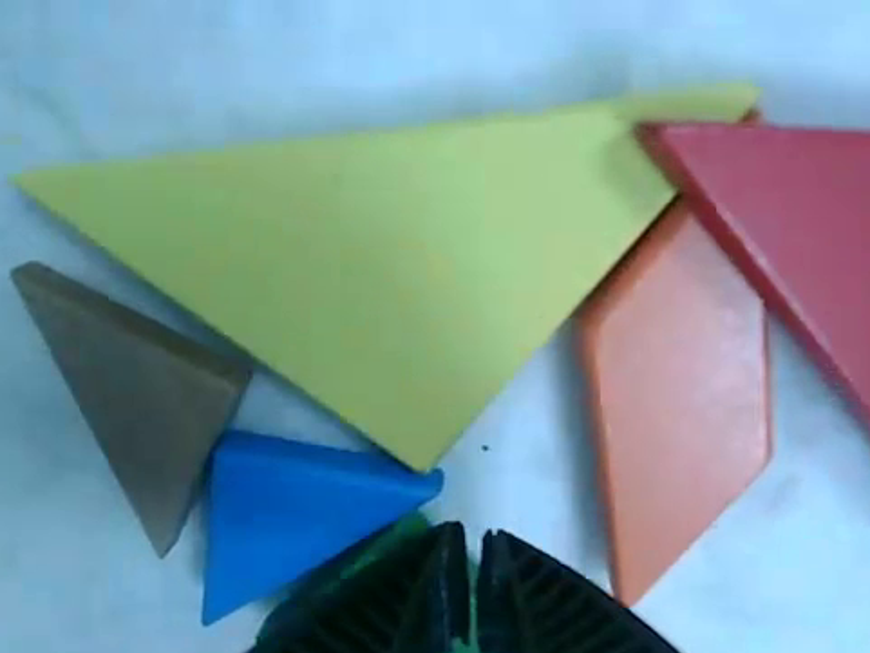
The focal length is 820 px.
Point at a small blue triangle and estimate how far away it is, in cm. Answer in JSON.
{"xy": [295, 518], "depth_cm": 12.7}
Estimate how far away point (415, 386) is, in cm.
11.7
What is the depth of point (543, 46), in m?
0.106
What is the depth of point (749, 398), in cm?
11.6
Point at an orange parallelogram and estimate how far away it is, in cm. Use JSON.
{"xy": [677, 415], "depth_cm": 11.7}
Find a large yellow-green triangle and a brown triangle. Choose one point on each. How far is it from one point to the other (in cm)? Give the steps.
Large yellow-green triangle: at (393, 252), depth ≈ 11.0 cm
Brown triangle: at (132, 389), depth ≈ 12.0 cm
Gap across the image ≈ 4.3 cm
Depth gap = 12.0 - 11.0 = 1.0 cm
Straight-line distance = sqrt(gap across the image^2 + depth gap^2) = sqrt(4.3^2 + 1.0^2) = 4.4 cm
